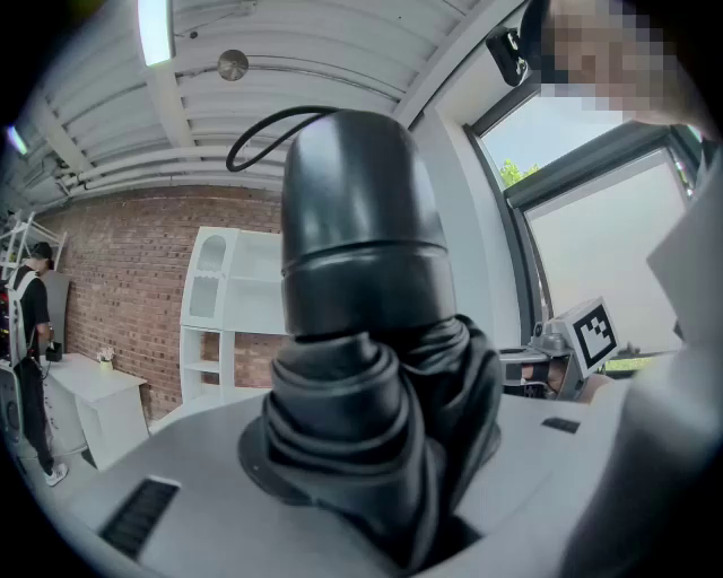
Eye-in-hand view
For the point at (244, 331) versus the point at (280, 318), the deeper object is the point at (280, 318).
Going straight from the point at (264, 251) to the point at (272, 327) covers sixty-one centimetres.
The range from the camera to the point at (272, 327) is one hundred sixteen centimetres.
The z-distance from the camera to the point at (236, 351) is one hundred eight centimetres.
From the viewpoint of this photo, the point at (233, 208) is one hundred twenty-four centimetres away.
